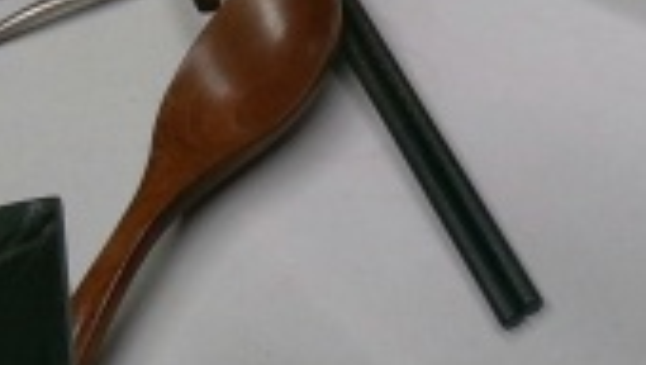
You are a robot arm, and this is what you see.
Measured in 3D, the distance from the point at (366,355) to the point at (636,157) is 6.9cm.
The depth at the point at (636,157) is 16.7cm.
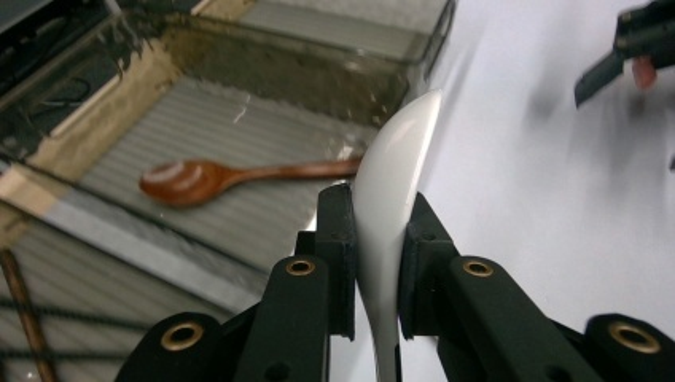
Measured in 3D, the distance from the point at (164,212) to the point at (484,196) is 24.9cm.
The depth at the point at (600,190) is 26.2cm.
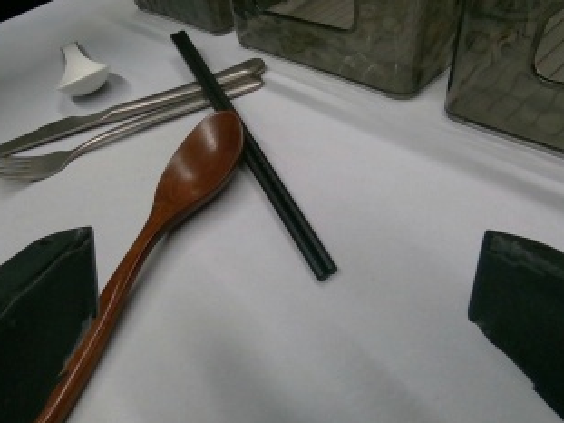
Measured in 3D, the distance from the point at (347,300) to the point at (512,100) is 11.6cm.
The depth at the point at (35,334) is 6.1cm.
